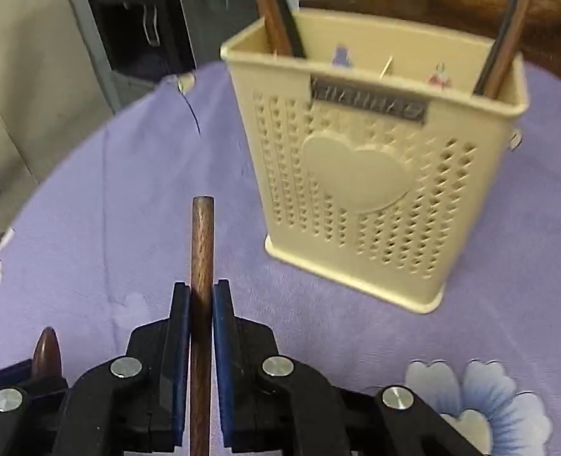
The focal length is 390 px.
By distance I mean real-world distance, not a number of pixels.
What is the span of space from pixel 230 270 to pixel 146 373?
0.204 m

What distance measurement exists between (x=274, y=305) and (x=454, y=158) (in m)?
0.152

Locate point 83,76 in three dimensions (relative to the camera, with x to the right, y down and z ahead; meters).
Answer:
(-0.514, -0.403, 0.879)

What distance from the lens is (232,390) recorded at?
0.242 feet

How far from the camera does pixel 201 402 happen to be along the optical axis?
0.116m

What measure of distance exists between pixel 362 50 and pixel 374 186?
0.083m

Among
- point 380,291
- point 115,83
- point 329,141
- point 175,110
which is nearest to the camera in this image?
point 329,141

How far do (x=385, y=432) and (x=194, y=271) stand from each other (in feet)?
0.275

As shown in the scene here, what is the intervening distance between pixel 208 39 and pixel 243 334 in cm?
82.6

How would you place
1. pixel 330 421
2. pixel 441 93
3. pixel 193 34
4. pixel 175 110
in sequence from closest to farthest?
pixel 330 421 < pixel 441 93 < pixel 175 110 < pixel 193 34

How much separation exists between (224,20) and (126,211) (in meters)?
0.648

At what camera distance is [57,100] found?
0.847 m

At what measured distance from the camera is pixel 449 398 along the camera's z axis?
0.203m

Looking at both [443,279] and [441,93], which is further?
[443,279]

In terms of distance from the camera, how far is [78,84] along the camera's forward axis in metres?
0.877

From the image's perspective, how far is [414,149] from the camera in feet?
0.536

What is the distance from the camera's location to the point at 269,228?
0.272m

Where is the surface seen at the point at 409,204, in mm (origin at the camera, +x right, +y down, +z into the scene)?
(66, -11, 190)

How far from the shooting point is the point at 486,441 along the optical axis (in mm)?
180

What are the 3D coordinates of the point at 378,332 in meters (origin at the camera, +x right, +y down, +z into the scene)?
(0.064, 0.067, 0.239)

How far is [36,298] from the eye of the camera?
265 mm

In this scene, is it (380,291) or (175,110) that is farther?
(175,110)

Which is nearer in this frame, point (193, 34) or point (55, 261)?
point (55, 261)
